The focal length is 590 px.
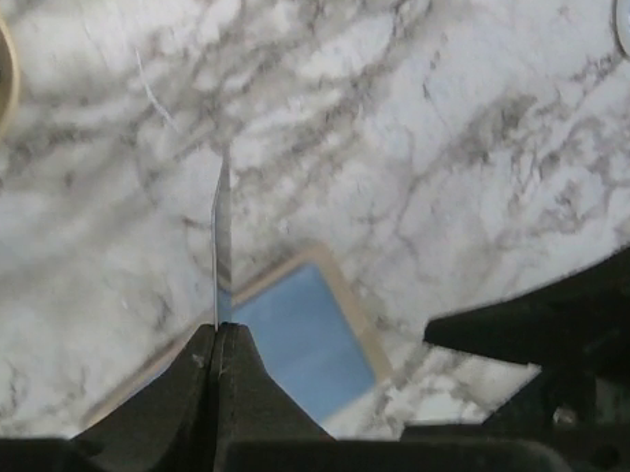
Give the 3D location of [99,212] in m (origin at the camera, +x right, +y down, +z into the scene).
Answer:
(-0.103, -0.011, 0.274)

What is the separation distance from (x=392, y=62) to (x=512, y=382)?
0.267 metres

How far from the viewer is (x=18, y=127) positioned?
0.820 feet

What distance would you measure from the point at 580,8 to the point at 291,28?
0.258 m

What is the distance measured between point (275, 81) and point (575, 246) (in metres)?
0.307

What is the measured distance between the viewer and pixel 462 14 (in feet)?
1.306

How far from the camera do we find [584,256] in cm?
51.2

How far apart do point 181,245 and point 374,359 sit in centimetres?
15.4

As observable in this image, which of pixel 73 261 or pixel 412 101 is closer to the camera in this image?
pixel 73 261

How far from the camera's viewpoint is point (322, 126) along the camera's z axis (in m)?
0.345

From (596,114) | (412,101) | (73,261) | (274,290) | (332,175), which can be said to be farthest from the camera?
(596,114)

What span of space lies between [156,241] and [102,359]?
0.212 feet

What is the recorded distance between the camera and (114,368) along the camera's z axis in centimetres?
28.6

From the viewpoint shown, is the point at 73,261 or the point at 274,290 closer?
the point at 73,261

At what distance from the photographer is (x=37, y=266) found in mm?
260

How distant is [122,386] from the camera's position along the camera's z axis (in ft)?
0.949

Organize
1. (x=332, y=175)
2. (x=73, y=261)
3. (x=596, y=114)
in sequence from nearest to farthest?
(x=73, y=261), (x=332, y=175), (x=596, y=114)

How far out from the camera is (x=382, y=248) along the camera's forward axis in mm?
381

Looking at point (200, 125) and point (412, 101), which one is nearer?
point (200, 125)

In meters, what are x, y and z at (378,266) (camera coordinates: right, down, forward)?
(0.039, 0.019, 0.381)

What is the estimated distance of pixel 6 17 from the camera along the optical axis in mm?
242

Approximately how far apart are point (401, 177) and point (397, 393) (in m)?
0.145

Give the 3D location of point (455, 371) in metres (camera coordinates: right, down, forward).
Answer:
(0.100, 0.098, 0.436)
